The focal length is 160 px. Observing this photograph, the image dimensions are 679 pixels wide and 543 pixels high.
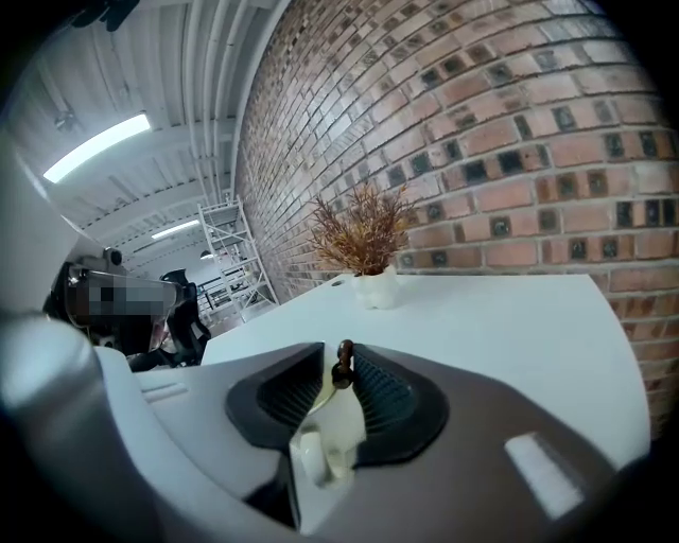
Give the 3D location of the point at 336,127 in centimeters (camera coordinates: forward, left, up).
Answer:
(44.8, 1.0, 47.9)

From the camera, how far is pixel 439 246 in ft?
1.210

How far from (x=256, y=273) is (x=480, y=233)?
304.7 centimetres

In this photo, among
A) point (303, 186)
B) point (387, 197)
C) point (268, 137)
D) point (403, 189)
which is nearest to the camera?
point (403, 189)

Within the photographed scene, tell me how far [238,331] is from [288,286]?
118.3cm

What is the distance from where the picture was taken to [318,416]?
151 mm

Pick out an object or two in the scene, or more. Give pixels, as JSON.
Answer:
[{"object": "spoon", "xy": [341, 363]}]

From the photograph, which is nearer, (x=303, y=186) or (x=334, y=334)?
(x=334, y=334)

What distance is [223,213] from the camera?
204.4 cm

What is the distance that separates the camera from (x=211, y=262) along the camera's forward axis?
409.6 centimetres

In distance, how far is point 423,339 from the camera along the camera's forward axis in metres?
0.216

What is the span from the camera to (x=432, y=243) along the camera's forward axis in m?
0.382

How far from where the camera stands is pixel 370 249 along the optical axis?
0.930 feet

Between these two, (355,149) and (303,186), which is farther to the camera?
(303,186)

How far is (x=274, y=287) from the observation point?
2.304m

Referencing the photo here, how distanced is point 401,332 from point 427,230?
0.888ft

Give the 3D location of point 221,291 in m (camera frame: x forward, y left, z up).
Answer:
(3.983, 3.411, -0.688)

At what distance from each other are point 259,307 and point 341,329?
284.4 centimetres
